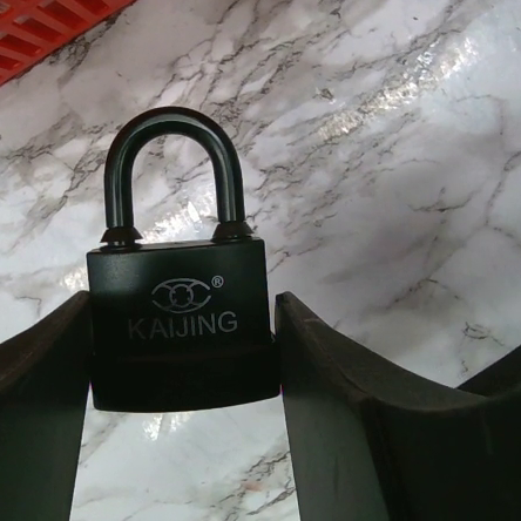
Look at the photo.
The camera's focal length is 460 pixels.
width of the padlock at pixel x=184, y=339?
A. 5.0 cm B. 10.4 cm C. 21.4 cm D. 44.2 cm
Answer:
A
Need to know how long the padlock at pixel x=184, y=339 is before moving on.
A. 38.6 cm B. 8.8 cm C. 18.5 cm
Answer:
B
